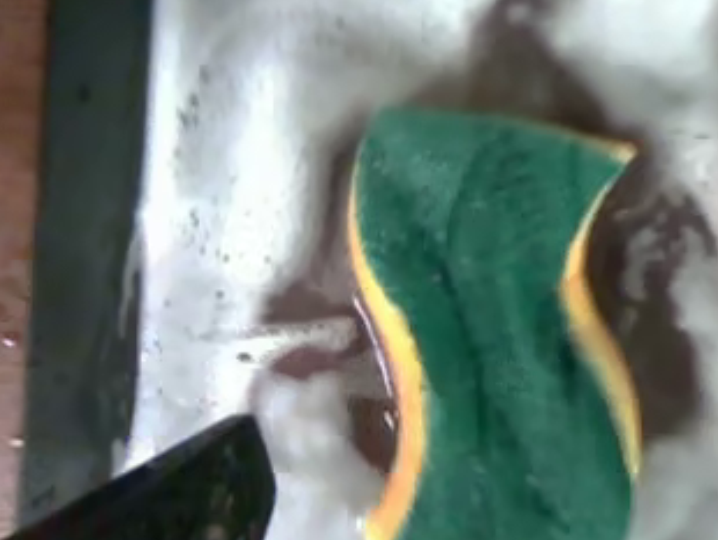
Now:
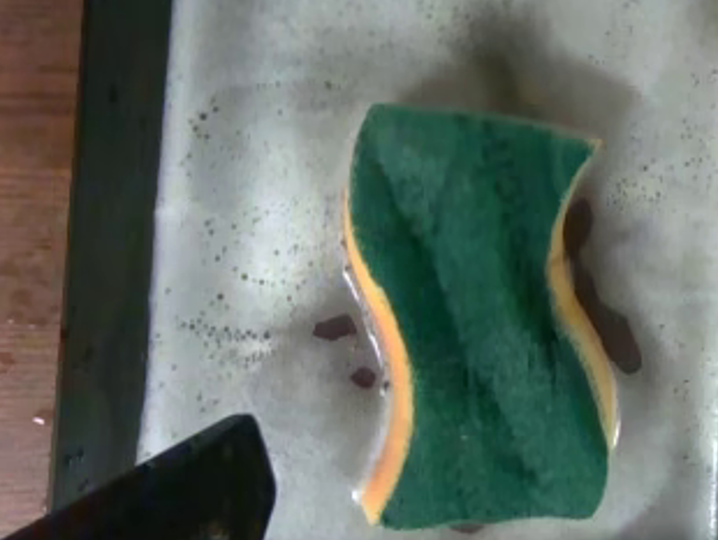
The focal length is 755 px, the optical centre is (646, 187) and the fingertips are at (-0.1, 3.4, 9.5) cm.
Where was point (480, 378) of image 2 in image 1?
[497, 408]
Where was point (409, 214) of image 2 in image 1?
[420, 228]
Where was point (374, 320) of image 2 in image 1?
[382, 342]
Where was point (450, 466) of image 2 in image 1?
[464, 504]
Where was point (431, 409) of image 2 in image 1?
[445, 439]
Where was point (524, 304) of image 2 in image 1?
[541, 330]
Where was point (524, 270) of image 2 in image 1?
[542, 291]
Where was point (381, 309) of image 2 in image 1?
[390, 329]
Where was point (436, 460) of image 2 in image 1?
[449, 496]
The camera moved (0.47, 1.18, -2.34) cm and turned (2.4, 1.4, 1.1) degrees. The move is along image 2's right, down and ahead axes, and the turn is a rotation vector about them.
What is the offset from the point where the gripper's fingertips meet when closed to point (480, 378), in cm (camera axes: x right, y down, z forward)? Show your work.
In image 1: (497, 408)
Lens distortion: small
With the camera's turn undone = (497, 408) rotated by (-2.4, -1.4, -1.1) degrees = (480, 447)
Parallax in y = 447 - 378 = 69 px
Pixels from centre = 447 - 187 = 260 px
Depth = (focal length * move down - pixels from centre * move ahead) / parallax = (755 * 1.18 - 260 * (-2.34)) / 69 = (890.9 - (-608.4)) / 69 = 1499.3 / 69 = 21.7 cm
Right of the camera = (x - centre x) * depth / focal length = (480 - 646) * 21.7 / 755 = -4.8 cm
Down from the camera = (y - centre y) * depth / focal length = (378 - 187) * 21.7 / 755 = 5.5 cm
From the fingertips = (right, down, depth) - fingertips = (-4.8, 5.5, 21.7) - (-0.1, 3.4, 9.5) = (-4.7, 2.1, 12.2) cm
Between the fingers? no
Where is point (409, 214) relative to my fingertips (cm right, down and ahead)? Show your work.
In image 1: (420, 228)
Lens distortion: small
With the camera's turn undone = (420, 228) rotated by (-2.4, -1.4, -1.1) degrees = (400, 265)
Parallax in y = 265 - 214 = 51 px
Pixels from centre = 265 - 187 = 78 px
Depth = (focal length * move down - pixels from centre * move ahead) / parallax = (755 * 1.18 - 78 * (-2.34)) / 51 = (890.9 - (-182.52)) / 51 = 1073.42 / 51 = 21.0 cm
Right of the camera = (x - centre x) * depth / focal length = (409 - 646) * 21.0 / 755 = -6.6 cm
Down from the camera = (y - centre y) * depth / focal length = (214 - 187) * 21.0 / 755 = 0.8 cm
From the fingertips = (right, down, depth) - fingertips = (-6.6, 0.8, 21.0) - (-0.1, 3.4, 9.5) = (-6.5, -2.6, 11.5) cm
Between the fingers? no
